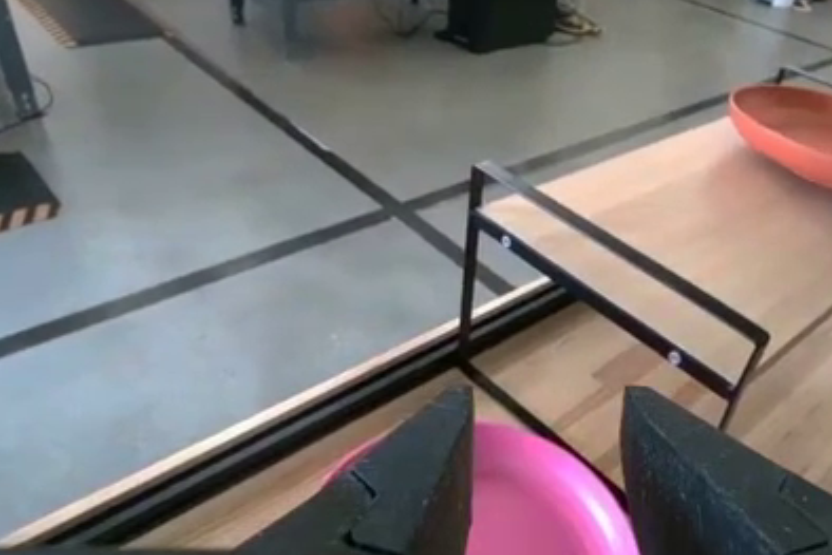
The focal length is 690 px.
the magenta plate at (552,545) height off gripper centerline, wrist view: Down 23.2 centimetres
